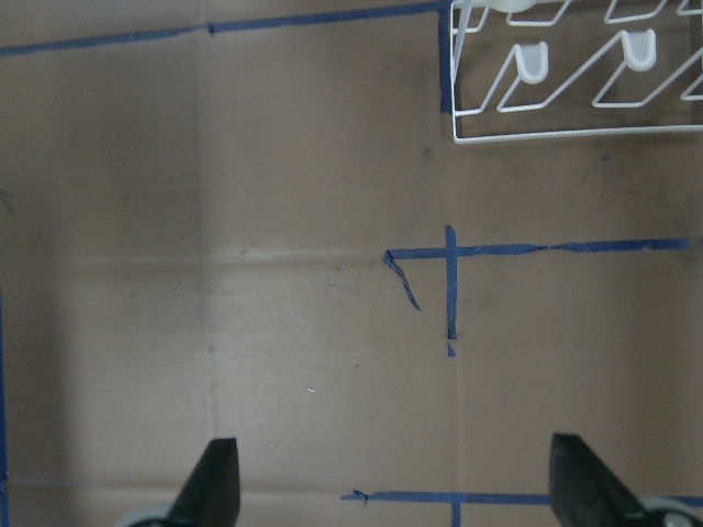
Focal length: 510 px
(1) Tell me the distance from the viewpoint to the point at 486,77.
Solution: I'd estimate 0.485 m.
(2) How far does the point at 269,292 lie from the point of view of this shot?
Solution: Estimated at 0.514 m.
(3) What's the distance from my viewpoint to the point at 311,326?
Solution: The camera is 0.509 m from the point at 311,326.
